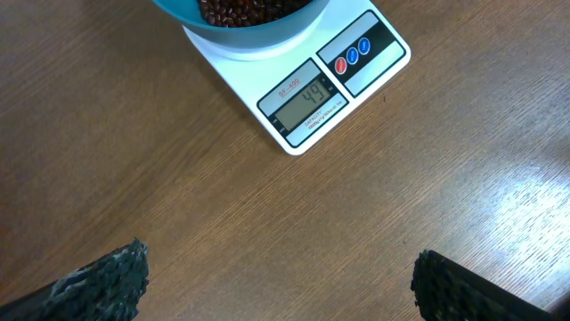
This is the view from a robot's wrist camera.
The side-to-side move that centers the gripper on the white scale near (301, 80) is 0.015 m right.
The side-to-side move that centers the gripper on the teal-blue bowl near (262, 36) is 0.016 m left.
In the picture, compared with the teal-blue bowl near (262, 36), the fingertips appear lower.
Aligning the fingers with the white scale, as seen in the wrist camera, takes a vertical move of 0.021 m up.
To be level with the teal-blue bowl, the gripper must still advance 0.156 m.
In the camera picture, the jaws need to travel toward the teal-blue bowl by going up.
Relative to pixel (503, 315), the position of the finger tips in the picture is higher.
